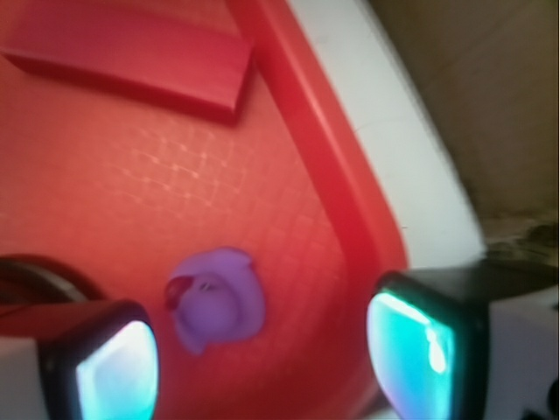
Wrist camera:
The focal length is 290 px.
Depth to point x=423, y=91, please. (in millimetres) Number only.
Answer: 127
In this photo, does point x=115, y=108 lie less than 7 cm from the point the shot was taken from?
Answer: Nope.
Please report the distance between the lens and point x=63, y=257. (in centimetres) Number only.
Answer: 10.3
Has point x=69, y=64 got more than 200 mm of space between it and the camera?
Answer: Nope.
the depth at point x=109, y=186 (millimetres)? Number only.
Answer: 107
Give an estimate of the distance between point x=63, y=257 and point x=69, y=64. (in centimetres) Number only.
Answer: 7.0
